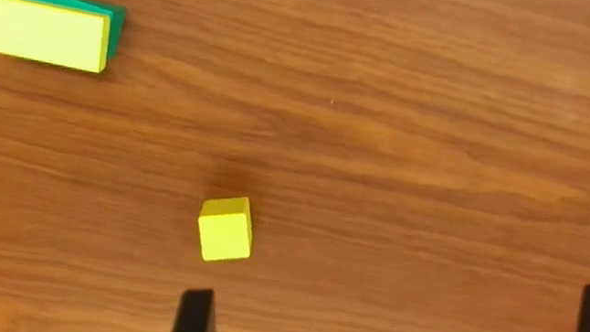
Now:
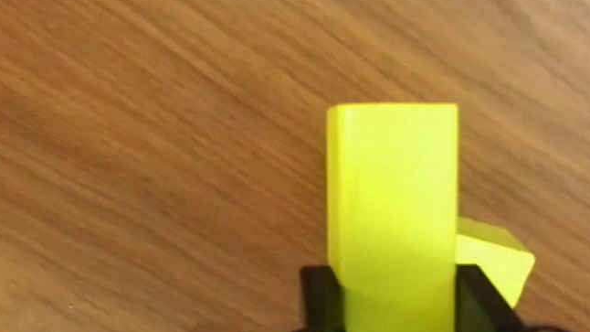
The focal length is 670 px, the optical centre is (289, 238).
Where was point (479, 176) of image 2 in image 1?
[218, 175]
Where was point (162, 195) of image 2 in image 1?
[60, 242]
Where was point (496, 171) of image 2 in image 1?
[225, 168]
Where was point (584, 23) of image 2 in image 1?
[231, 78]
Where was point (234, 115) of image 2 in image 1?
[76, 189]
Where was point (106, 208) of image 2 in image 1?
[35, 259]
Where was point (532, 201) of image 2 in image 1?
[252, 178]
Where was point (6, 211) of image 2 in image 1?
out of view
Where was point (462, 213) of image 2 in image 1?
[219, 197]
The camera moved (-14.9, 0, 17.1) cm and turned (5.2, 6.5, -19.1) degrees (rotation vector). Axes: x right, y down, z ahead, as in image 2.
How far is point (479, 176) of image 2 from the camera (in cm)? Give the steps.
Match in image 1: (218, 175)
Lens distortion: small
Without the rotation = (218, 175) rotated by (-5.2, -6.5, 19.1) degrees = (157, 202)
Parallax in x = 157 − 479 = -322 px
Pixels from centre = 157 − 289 = -132 px
Depth = (focal length × move right − pixels from centre × move ahead) / parallax = (670 × (-14.9) − (-132) × 17.1) / (-322) = (-9983 − (-2257.2)) / (-322) = -7725.8 / (-322) = 24.0 cm
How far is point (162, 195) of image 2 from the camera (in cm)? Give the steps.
Match in image 1: (60, 242)
Lens distortion: small
Without the rotation = (60, 242) rotated by (-5.2, -6.5, 19.1) degrees = (-25, 212)
Parallax in x = -25 − 162 = -187 px
Pixels from centre = -25 − 289 = -314 px
Depth = (focal length × move right − pixels from centre × move ahead) / parallax = (670 × (-14.9) − (-314) × 17.1) / (-187) = (-9983 − (-5369.4)) / (-187) = -4613.6 / (-187) = 24.7 cm
